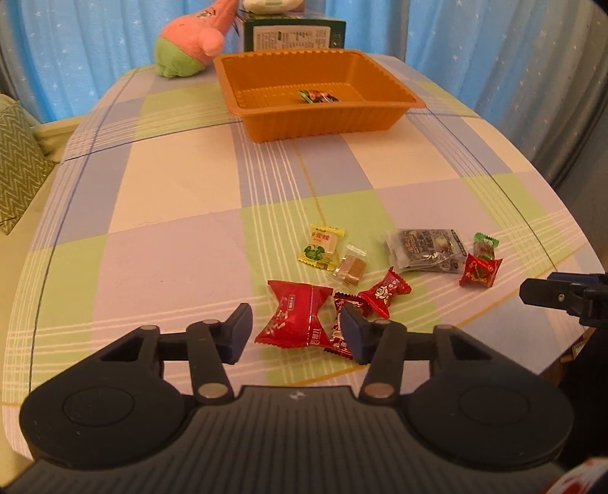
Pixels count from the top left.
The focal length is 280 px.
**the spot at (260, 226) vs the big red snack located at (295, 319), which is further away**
Farther: the spot at (260, 226)

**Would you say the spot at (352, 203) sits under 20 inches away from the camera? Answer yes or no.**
Yes

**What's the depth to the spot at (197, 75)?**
19.4 inches.

